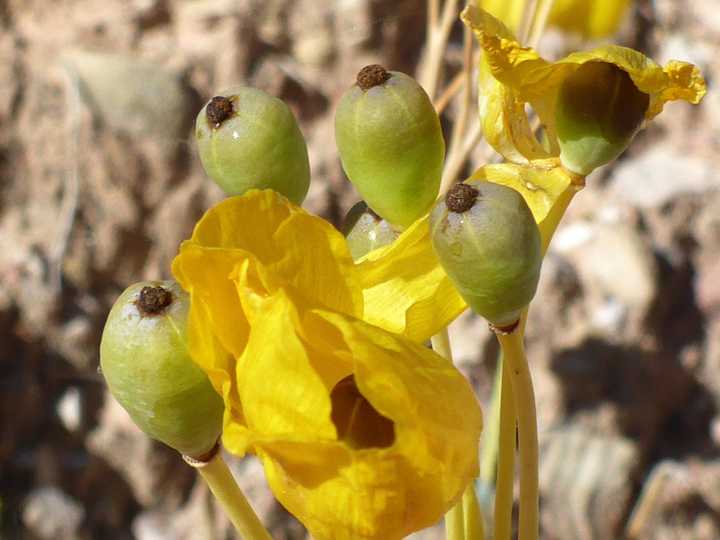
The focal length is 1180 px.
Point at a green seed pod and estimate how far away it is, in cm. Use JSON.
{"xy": [159, 368], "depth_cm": 9.1}
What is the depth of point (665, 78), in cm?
9.5
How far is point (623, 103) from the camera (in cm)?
9.7
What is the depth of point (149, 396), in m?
0.09
